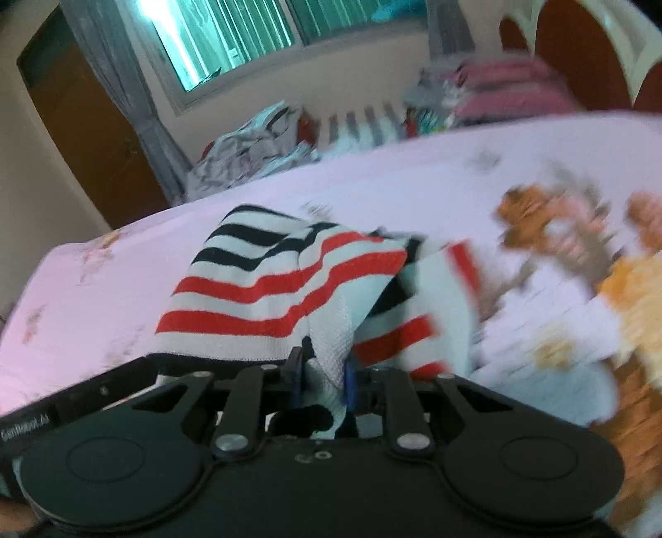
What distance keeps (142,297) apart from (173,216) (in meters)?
0.211

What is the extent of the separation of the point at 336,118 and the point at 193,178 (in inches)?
32.22

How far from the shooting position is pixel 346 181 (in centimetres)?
40.2

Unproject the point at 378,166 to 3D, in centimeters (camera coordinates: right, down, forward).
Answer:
(7.2, -15.9, 40.0)

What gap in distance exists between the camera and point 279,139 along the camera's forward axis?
1.262 m

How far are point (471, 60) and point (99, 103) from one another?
7.126ft

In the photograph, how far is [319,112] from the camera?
1.559 meters

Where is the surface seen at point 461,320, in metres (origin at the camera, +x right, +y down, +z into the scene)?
(0.096, 0.027, 0.202)

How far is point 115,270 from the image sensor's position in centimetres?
48.4

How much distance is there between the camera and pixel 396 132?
3.799 feet

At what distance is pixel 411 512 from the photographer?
0.038 m

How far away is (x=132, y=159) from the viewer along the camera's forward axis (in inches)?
67.96

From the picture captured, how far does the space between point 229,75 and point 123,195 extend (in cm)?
123.5

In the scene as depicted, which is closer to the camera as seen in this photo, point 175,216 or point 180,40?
point 175,216

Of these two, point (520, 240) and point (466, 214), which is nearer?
point (520, 240)

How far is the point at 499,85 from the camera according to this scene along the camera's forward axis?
648 millimetres

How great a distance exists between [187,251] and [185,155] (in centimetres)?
171.2

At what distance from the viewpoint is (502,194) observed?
0.943 ft

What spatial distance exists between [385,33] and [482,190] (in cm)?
155.0

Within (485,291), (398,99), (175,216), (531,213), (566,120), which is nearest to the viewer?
(485,291)

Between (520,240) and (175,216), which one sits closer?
(520,240)

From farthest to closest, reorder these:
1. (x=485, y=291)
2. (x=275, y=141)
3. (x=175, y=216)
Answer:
(x=275, y=141)
(x=175, y=216)
(x=485, y=291)

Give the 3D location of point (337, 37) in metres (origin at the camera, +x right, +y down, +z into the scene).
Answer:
(0.060, -1.315, 1.271)
